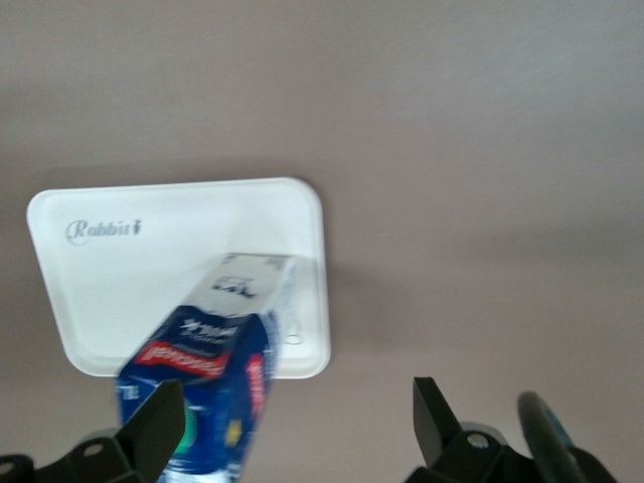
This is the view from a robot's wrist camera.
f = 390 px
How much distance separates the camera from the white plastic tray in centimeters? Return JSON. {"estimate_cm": 41.2}
